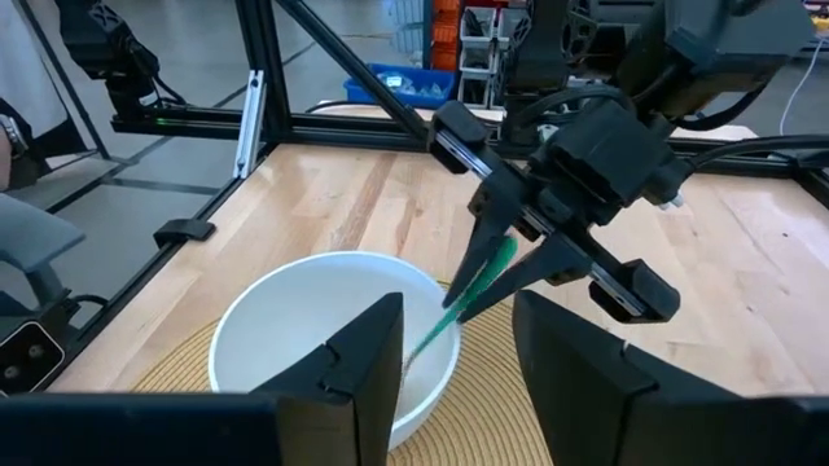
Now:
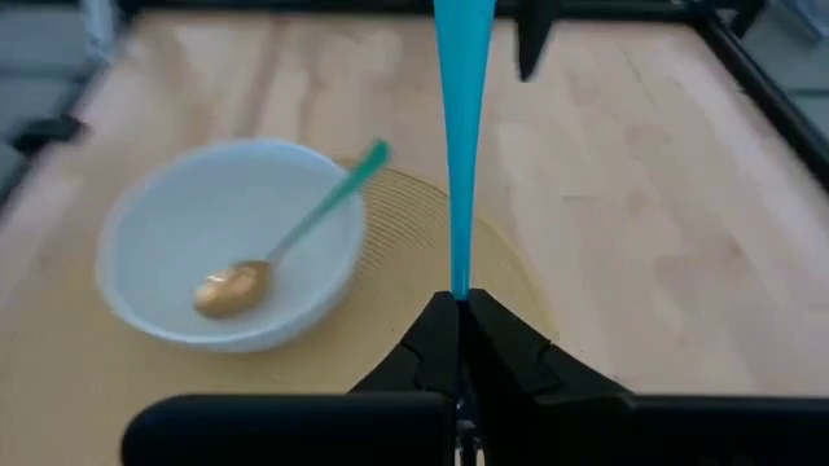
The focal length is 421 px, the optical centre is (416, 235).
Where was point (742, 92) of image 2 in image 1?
out of view
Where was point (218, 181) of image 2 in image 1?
[322, 288]
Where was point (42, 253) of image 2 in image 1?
[155, 336]
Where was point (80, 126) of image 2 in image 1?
[214, 230]
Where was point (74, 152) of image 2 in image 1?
[202, 250]
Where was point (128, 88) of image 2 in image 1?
[256, 202]
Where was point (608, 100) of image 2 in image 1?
[710, 246]
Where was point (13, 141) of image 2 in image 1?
[159, 237]
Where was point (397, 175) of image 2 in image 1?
hidden
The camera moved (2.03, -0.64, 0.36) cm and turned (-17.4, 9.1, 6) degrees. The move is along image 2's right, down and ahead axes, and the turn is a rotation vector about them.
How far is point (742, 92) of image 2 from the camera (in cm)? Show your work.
In image 1: out of view, so can't triangulate
Estimated depth ≈ 47.4 cm
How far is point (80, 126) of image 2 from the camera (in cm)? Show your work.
In image 1: (214, 230)
Lens distortion: small
With the camera's turn undone = (214, 230) rotated by (17.4, -9.1, -6) degrees = (105, 119)
Disparity in x = 105 − 80 = 25 px
Pixels from centre = 105 − 416 = -311 px
Depth = (focal length × move right − pixels from centre × move ahead) ÷ disparity = (421 × 2.03 − (-311) × 0.36) ÷ 25 = (854.63 − (-111.96)) ÷ 25 = 966.59 ÷ 25 = 38.7 cm
